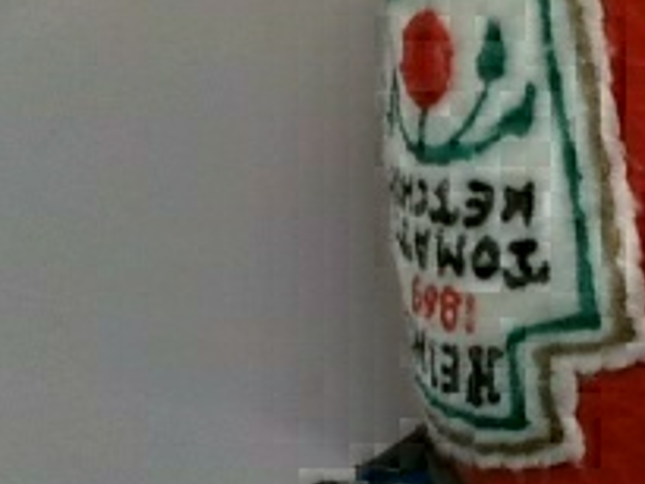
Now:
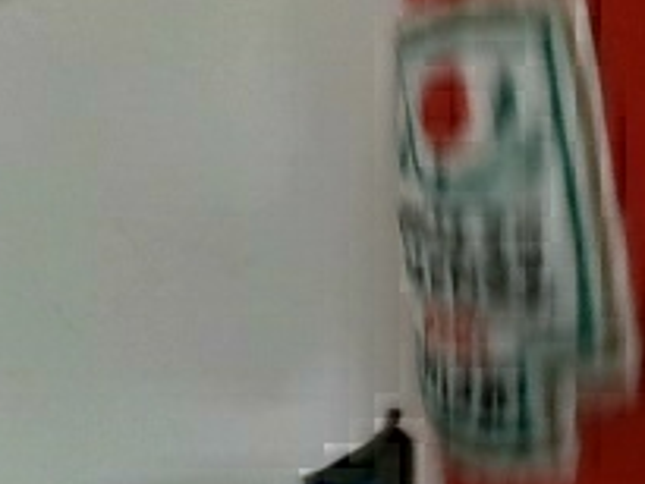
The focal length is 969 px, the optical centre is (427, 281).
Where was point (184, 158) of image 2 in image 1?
out of view
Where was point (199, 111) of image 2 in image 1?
out of view
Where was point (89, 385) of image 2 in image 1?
out of view
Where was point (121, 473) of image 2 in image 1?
out of view
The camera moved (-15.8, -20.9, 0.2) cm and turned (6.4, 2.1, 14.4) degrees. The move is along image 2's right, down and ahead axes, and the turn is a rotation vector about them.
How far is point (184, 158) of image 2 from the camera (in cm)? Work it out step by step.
Match in image 1: out of view, so can't triangulate
Depth by eye ≈ 17.8 cm
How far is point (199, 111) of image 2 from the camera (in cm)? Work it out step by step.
Match in image 1: out of view, so can't triangulate
Depth by eye ≈ 17.9 cm
